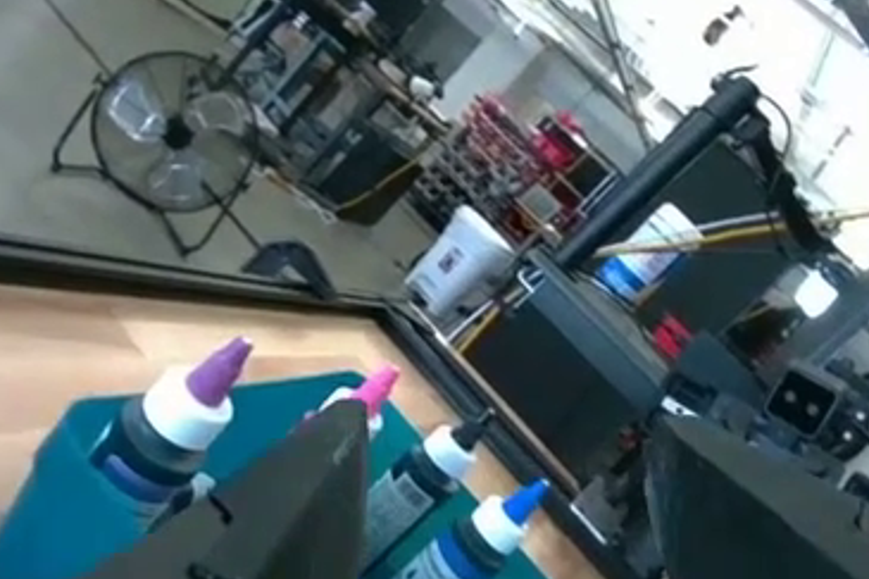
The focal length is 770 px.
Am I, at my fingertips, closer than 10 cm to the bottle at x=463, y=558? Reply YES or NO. NO
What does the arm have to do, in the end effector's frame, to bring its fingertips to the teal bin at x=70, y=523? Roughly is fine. You'd move 14 cm left, 10 cm down and 12 cm forward.
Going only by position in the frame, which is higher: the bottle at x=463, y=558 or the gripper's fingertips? The gripper's fingertips are higher in the frame.
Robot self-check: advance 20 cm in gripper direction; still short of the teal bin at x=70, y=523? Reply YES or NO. NO
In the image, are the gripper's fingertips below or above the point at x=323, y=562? In the image, the gripper's fingertips are above the point at x=323, y=562.
